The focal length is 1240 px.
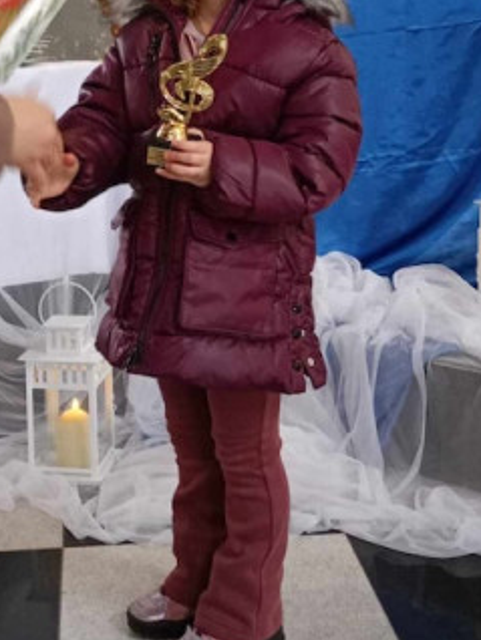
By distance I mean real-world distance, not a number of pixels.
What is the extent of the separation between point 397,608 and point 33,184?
838mm

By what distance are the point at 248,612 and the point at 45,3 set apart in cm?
94

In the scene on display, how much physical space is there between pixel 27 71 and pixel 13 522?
851 millimetres

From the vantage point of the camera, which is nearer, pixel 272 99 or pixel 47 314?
pixel 272 99

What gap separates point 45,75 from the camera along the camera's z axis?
2.38m

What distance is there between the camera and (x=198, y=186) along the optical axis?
159 cm

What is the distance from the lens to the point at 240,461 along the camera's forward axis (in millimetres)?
1701

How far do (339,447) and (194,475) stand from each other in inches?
22.5

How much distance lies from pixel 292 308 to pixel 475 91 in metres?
1.31

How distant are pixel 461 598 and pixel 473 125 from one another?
1.25m

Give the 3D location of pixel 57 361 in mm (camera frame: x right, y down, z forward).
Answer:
(-317, 70, 2166)

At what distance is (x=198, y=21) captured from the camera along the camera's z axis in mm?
1690

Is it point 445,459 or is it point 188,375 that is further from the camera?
point 445,459

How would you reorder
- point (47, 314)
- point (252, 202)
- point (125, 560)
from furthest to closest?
point (47, 314) → point (125, 560) → point (252, 202)

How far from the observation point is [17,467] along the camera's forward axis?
228cm

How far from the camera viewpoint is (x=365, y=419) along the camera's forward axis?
2291 mm

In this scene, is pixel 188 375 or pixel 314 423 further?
pixel 314 423

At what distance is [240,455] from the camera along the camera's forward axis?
5.58ft

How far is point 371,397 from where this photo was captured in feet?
7.53

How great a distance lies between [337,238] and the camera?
9.27 ft

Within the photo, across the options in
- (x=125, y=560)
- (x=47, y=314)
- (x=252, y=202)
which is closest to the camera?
(x=252, y=202)

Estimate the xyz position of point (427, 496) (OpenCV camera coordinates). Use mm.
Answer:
(317, 295, 2200)

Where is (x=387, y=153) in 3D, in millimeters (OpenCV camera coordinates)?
(333, -376, 2806)
